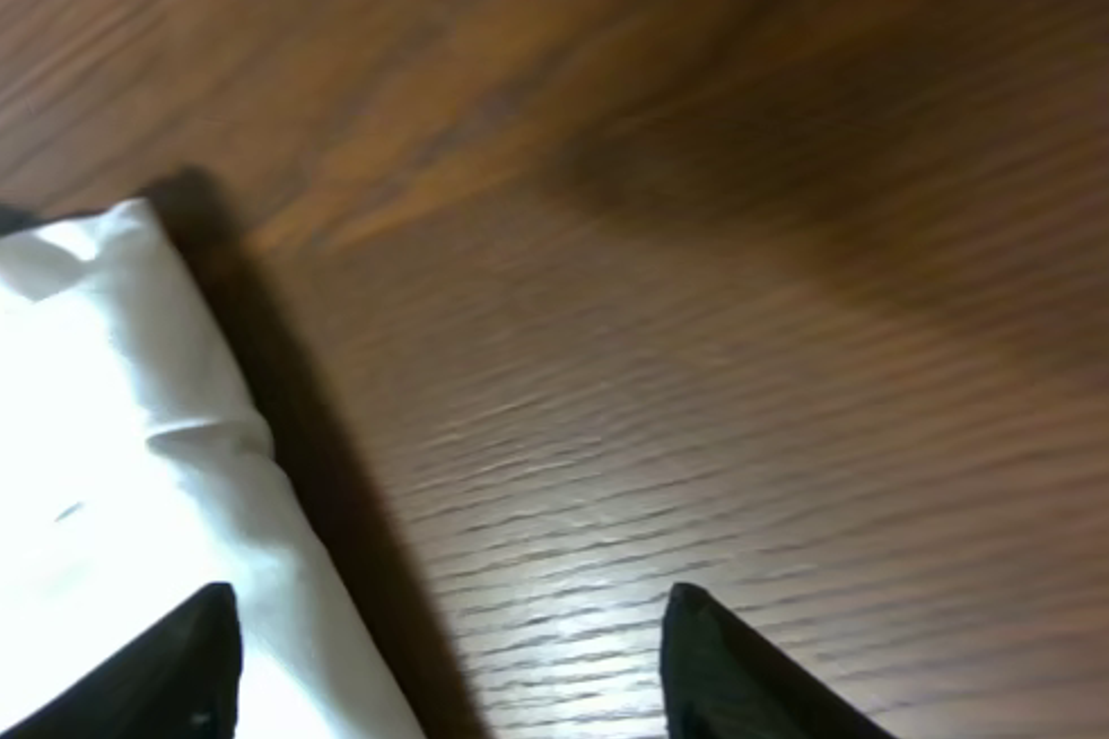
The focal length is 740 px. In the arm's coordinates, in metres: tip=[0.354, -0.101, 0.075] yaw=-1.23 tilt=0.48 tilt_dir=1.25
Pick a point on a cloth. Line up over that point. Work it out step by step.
Cloth: pixel (77, 493)
Spot straight below the gripper: (589, 474)
Offset right in the picture ≈ -0.144 m
Offset up in the picture ≈ -0.018 m
Picture right, in the arm's axes = (cos(yaw), sin(yaw)) = (cos(-1.23), sin(-1.23)) = (0.334, -0.942)
Picture up, in the arm's axes = (-sin(yaw), cos(yaw)) = (0.942, 0.334)
Move = offset right · picture right + offset up · picture up = -0.144 · (0.334, -0.942) + (-0.018) · (0.942, 0.334) = (-0.065, 0.130) m
New position = tip + move = (0.354, -0.101) + (-0.065, 0.130) = (0.289, 0.029) m
Length of the move = √((-0.065)² + 0.130²) = 0.145 m
Lined up already (within 0.02 m)? 0.145 ≥ 0.02, so no
